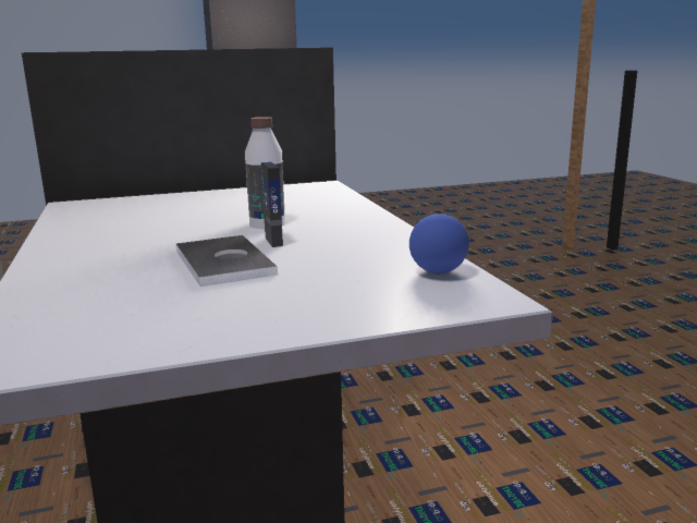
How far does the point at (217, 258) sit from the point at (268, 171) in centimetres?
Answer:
13.2
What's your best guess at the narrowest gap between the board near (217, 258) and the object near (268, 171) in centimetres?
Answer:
2.7
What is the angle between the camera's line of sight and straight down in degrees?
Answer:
72
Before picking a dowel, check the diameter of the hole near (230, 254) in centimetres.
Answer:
4.0
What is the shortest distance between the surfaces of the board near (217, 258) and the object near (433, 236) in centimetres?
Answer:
15.0
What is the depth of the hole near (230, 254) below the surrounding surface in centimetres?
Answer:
0.5
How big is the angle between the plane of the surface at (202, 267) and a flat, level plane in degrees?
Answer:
1
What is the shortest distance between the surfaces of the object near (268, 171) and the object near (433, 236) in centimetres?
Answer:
18.7
